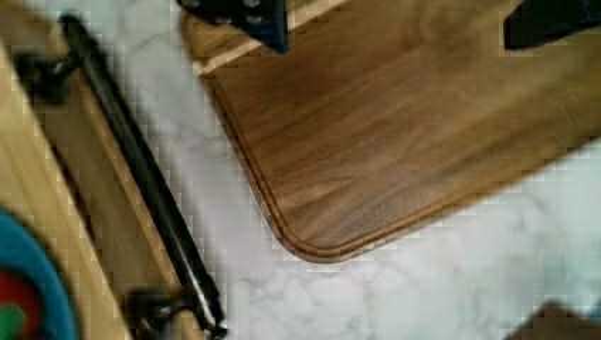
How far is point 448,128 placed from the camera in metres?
0.406

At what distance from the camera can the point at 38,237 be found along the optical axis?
0.306m

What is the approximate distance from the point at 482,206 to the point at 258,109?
231 mm

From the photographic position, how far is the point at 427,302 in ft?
1.333

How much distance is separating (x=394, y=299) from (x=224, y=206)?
185 mm

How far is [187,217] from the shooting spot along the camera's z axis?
43.2 centimetres

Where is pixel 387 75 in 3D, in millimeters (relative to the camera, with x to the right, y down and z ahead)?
(76, -85, 416)

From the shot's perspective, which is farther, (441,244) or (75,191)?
(441,244)

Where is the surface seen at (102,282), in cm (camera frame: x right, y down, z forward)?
(-13.9, 8.0, 30.0)

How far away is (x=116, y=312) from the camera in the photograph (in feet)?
0.974

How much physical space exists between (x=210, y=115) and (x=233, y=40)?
7.8cm

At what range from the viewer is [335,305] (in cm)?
41.2

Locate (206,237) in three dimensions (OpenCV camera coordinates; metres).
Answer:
(-0.099, 0.070, 0.428)

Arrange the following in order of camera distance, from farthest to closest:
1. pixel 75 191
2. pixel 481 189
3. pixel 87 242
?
pixel 481 189
pixel 75 191
pixel 87 242

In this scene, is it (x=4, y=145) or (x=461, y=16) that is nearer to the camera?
(x=4, y=145)

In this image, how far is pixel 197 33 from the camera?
43.8cm

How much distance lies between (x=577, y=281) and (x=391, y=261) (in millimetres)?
167

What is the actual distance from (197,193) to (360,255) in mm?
171

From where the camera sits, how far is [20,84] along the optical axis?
0.329m

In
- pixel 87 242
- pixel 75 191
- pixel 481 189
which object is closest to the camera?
pixel 87 242

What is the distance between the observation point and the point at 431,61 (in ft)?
1.358

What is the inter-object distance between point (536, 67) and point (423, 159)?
13.5 centimetres

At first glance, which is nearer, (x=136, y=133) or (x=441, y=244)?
(x=136, y=133)
